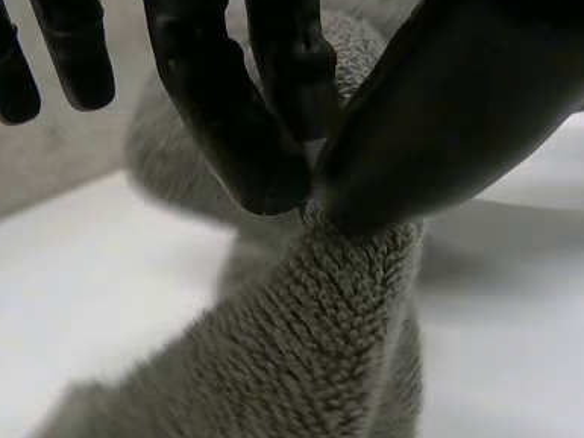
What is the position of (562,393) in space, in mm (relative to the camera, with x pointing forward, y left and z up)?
(339, -155, -100)

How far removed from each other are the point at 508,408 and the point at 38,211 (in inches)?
23.16

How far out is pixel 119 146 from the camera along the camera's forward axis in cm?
82.4

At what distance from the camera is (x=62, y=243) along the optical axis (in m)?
0.603

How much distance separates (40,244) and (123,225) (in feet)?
0.290

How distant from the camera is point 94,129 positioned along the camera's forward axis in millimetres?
793

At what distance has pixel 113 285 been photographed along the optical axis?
0.496 m

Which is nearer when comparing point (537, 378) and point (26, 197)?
point (537, 378)

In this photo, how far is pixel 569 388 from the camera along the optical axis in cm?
34.2

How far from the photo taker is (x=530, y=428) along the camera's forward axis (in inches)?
12.36

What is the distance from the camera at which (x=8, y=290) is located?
51.9 centimetres

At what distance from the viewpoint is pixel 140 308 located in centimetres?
45.0

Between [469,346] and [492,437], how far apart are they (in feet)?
0.281

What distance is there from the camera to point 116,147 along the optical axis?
32.29 inches

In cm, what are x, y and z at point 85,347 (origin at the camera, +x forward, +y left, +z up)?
(40.7, 14.5, -9.1)

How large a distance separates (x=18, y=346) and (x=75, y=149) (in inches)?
16.00

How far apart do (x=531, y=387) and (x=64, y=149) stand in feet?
2.066

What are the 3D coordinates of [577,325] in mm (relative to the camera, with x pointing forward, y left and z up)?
(401, -191, -72)

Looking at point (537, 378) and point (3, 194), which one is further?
point (3, 194)

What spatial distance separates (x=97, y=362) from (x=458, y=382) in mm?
232
